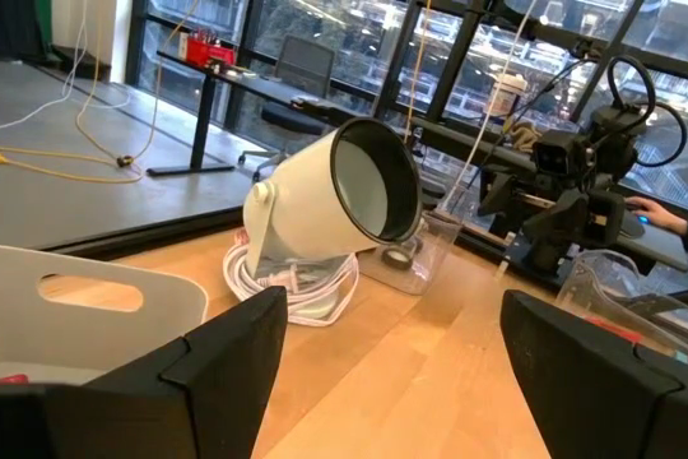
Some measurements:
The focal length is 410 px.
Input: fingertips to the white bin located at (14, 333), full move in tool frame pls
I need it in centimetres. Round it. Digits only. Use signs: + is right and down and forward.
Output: [-22, 9, 12]
